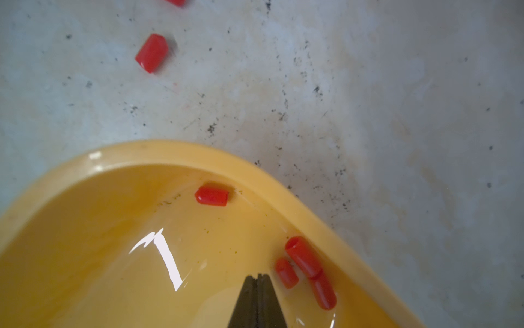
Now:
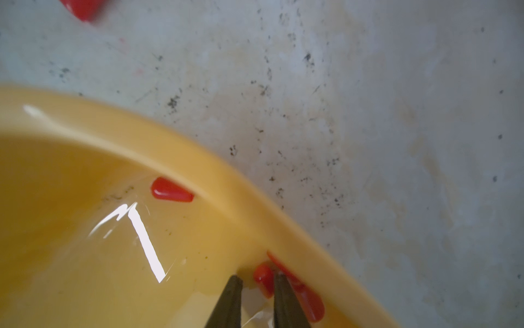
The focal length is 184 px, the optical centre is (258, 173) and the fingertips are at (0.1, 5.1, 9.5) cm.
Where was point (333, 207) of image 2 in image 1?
[342, 210]
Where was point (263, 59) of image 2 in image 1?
[281, 93]
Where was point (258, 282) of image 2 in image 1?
[280, 274]
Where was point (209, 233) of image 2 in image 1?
[238, 232]
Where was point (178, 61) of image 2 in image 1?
[216, 97]
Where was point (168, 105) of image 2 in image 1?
[208, 130]
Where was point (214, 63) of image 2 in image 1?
[243, 97]
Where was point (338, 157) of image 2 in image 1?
[345, 168]
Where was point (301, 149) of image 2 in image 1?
[313, 162]
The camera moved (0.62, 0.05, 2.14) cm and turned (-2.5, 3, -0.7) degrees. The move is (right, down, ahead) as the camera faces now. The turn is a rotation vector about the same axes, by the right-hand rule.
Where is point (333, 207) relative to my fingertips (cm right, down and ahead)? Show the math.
Match in image 1: (342, 210)
Lens distortion: small
Corrected for the turn = (342, 210) rotated by (2.5, -3, 0.7) degrees = (330, 202)
Disparity in y = 202 - 207 = -5 px, too small to triangulate
Depth ≈ 10.1 cm
Right of the camera ≈ 4.2 cm
Down from the camera ≈ 1.7 cm
From the fingertips = (right, down, depth) - fingertips = (4.2, 1.7, 10.1) - (0.1, 5.1, 9.5) = (4.1, -3.4, 0.6) cm
Between the fingers? no
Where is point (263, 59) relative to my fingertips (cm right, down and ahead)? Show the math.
Match in image 1: (281, 93)
Lens distortion: small
Corrected for the turn = (281, 93) rotated by (2.5, -3, 0.7) degrees = (273, 84)
Disparity in y = 84 - 59 = 25 px
Pixels from centre = 84 - 173 = -89 px
Depth = (focal length · move down - pixels from centre · move ahead) / disparity = (184 · 0.05 - (-89) · 2.14) / 25 = (9.2 - (-190.46)) / 25 = 199.66 / 25 = 8.0 cm
Right of the camera ≈ 0.2 cm
Down from the camera ≈ -4.6 cm
From the fingertips = (right, down, depth) - fingertips = (0.2, -4.6, 8.0) - (0.1, 5.1, 9.5) = (0.1, -9.7, -1.5) cm
Between the fingers? no
